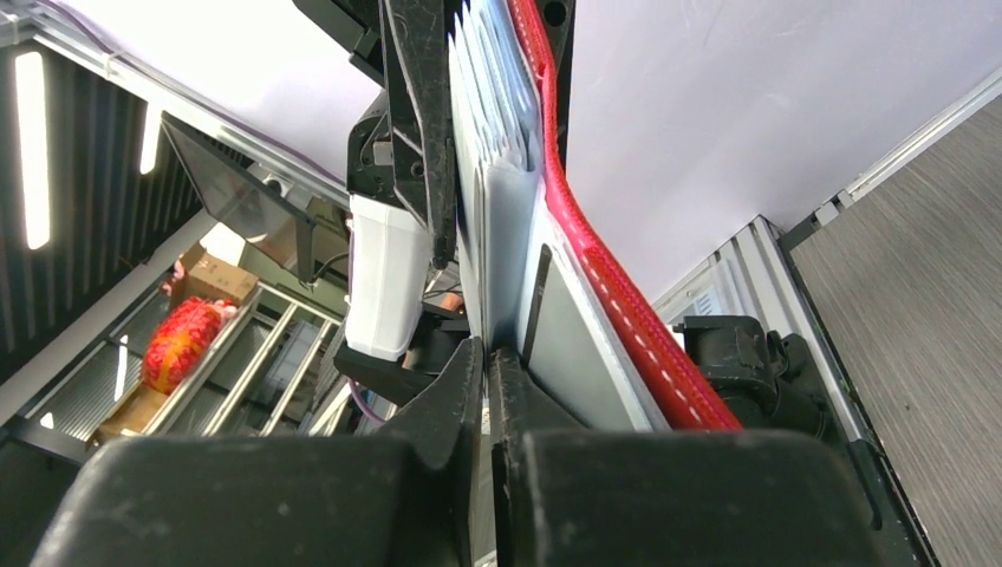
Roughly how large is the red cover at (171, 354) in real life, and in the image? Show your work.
Actual size ≈ 69.6 cm
Edge pixels: (150, 387), (206, 302)
Size in pixels = √((206 - 150)² + (387 - 302)²) = 102 px
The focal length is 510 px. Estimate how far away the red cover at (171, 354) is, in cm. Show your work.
Distance from the camera = focal length × actual size / size in pixels = 510 × 69.6 / 102 = 348.0 cm
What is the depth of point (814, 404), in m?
0.437
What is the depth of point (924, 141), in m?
0.517
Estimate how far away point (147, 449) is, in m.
0.034
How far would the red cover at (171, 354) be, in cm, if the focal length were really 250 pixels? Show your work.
Distance from the camera = focal length × actual size / size in pixels = 250 × 69.6 / 102 = 170.6 cm
